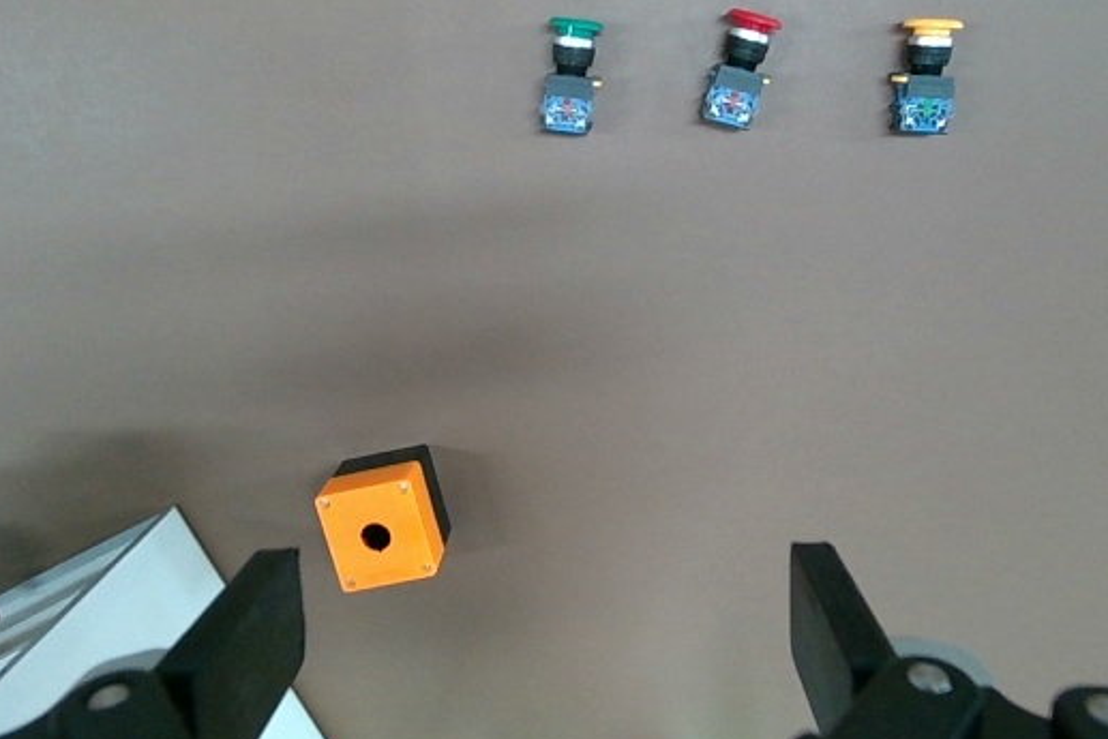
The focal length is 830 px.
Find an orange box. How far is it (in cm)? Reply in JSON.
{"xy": [384, 517], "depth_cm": 59.1}
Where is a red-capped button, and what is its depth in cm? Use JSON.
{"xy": [740, 18], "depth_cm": 55.8}
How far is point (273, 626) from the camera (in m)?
0.137
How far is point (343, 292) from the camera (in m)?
0.624
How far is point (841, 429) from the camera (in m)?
0.641
